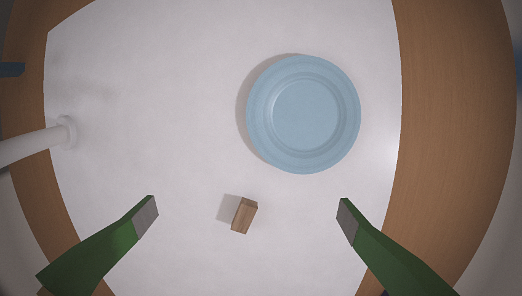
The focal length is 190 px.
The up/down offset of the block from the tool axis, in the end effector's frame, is 6 inches down.
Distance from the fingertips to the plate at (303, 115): 10 inches.
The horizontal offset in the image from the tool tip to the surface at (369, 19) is 9 inches to the right.
